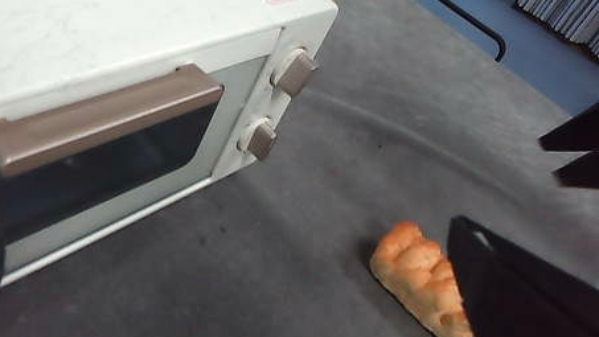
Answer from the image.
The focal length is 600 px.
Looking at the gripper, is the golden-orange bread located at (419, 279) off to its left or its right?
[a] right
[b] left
[a] right
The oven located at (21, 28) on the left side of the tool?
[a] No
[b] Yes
[b] Yes
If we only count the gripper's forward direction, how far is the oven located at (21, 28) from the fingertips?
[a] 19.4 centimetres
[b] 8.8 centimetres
[a] 19.4 centimetres
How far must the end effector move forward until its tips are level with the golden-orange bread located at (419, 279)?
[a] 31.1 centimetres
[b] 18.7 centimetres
[a] 31.1 centimetres
